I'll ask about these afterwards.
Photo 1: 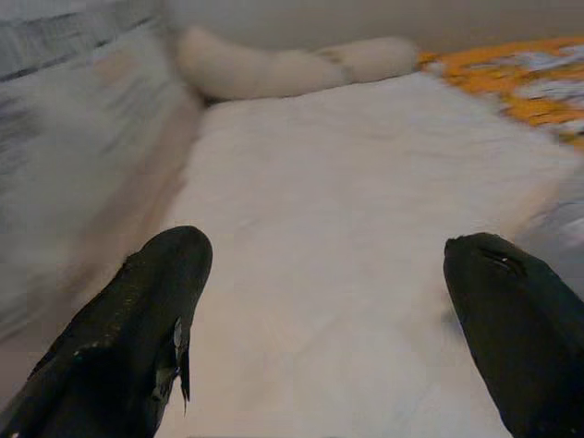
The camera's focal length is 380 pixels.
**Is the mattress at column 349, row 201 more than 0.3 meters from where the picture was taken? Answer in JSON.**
{"value": true}

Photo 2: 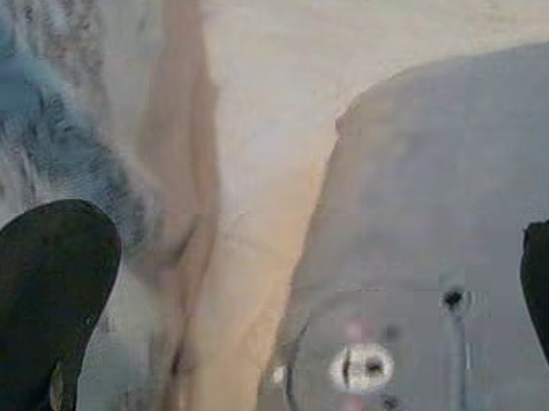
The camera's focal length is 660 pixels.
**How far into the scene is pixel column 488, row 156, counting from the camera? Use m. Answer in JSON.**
{"value_m": 0.335}

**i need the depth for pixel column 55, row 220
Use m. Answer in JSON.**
{"value_m": 0.093}

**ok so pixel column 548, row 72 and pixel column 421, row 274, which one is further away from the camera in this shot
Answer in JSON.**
{"value": "pixel column 548, row 72"}

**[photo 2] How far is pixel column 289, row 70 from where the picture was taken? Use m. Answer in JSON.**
{"value_m": 0.793}

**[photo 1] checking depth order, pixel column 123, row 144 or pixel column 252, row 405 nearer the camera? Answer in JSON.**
{"value": "pixel column 252, row 405"}

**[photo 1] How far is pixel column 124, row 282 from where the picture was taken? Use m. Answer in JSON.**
{"value_m": 0.071}

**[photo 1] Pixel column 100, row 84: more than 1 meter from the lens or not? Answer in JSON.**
{"value": false}

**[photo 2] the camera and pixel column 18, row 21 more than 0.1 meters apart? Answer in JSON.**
{"value": true}

